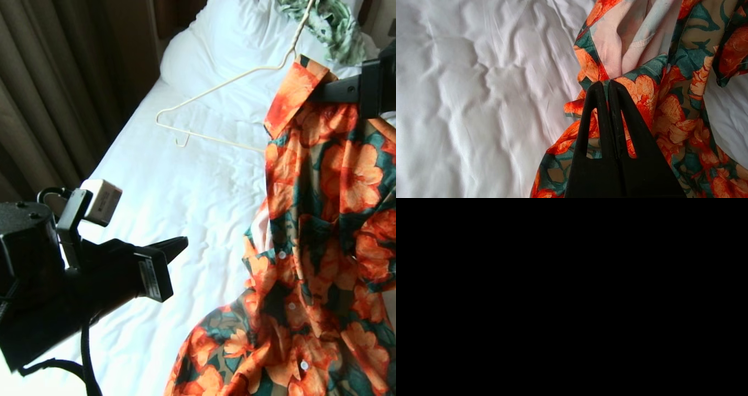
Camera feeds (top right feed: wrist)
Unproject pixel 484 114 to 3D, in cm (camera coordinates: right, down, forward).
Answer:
(-12.6, 2.2, 34.3)

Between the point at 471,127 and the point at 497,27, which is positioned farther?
the point at 497,27

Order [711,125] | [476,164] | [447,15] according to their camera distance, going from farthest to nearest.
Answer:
[711,125] > [447,15] > [476,164]

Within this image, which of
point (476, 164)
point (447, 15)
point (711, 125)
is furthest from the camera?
point (711, 125)

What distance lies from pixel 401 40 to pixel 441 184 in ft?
0.717

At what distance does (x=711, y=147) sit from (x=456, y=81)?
1.522ft

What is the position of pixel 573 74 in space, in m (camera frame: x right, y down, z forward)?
(0.002, -0.046, 0.437)

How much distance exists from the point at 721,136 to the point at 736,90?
174 mm

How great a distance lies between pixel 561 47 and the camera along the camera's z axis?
45.2 centimetres

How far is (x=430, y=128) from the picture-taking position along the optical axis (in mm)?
310

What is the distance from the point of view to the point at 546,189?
1.009ft

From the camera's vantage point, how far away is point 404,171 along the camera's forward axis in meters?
0.279

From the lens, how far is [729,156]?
0.476 m

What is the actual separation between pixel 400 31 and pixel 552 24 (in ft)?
0.809

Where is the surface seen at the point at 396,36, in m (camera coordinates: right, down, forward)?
(-0.255, -0.090, 0.348)

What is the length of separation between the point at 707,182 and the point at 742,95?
0.308 m

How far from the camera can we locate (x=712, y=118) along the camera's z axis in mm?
516

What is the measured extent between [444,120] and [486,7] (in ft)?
0.744

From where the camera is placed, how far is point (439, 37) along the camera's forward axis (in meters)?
0.375

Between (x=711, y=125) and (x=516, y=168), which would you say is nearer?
(x=516, y=168)

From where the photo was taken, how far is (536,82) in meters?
0.402

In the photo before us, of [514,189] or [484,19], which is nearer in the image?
[514,189]

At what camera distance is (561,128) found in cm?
37.6
